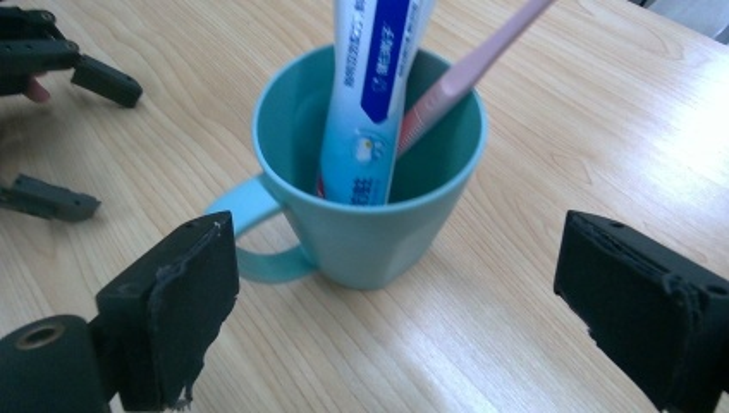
Estimate the real-world distance between the spot at pixel 86,162 and the spot at pixel 637,319. (in cm) Digits only. 30.9
How far away does the spot at pixel 355,376 sit from the point where this was shot in cm? Digits only. 18.6
Where in the image do you see a brush, and how far from the camera (in cm)? 471,71, 13.9 cm
Locate the tube with one point. 370,104
Tell me if the mug at 370,214 is beyond 5 cm from the camera. yes
